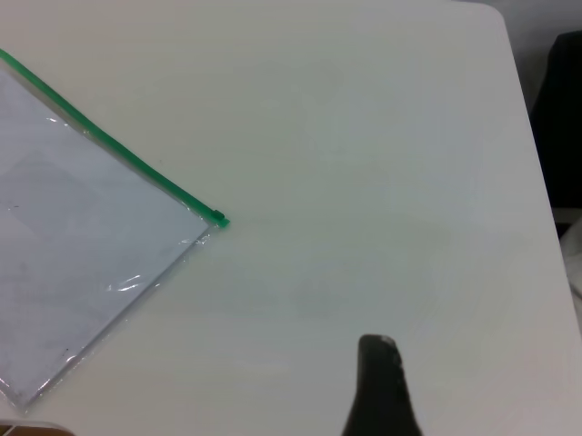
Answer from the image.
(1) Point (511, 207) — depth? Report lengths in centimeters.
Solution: 56.0
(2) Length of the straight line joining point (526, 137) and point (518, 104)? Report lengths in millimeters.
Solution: 49
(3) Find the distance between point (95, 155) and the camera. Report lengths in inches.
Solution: 22.1
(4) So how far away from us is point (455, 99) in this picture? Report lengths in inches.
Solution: 24.9
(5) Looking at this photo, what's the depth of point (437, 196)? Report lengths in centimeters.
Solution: 56.2
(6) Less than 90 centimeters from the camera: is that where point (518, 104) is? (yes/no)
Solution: yes
